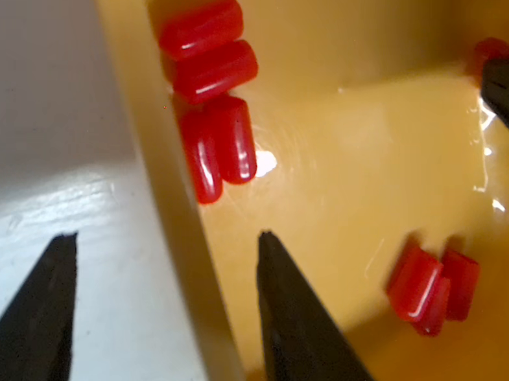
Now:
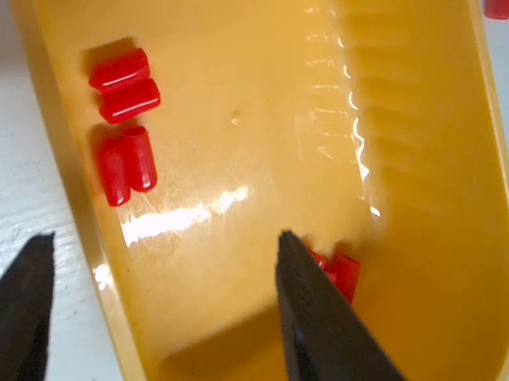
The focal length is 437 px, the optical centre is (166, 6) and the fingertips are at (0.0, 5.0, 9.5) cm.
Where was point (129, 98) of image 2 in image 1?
[214, 68]
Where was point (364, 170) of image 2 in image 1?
[488, 151]
